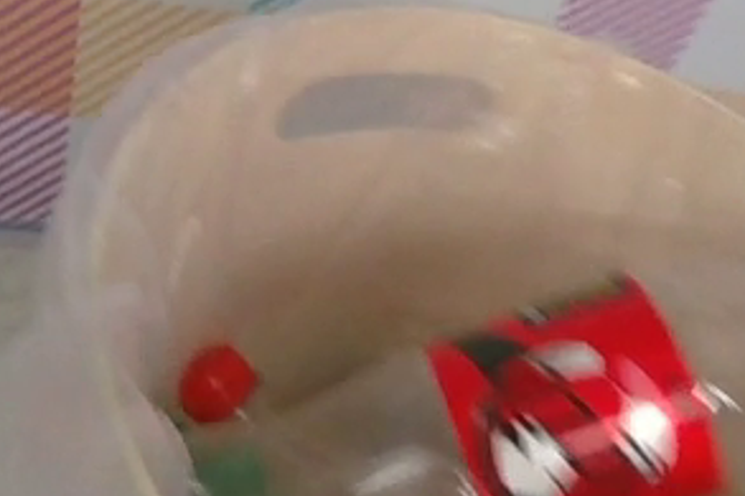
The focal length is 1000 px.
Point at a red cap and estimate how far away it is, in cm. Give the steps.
Position in the image: (214, 382)
Edges: (186, 413), (242, 357)
Apparent span = √((242 − 186)² + (413 − 357)²) = 79 px
Actual span ≈ 2.9 cm
Distance = focal length × actual span ÷ apparent span = 1000 × 2.9 ÷ 79 = 36.7 cm
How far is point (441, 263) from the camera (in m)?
0.413
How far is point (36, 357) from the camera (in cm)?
21.4
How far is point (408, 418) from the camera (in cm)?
30.3
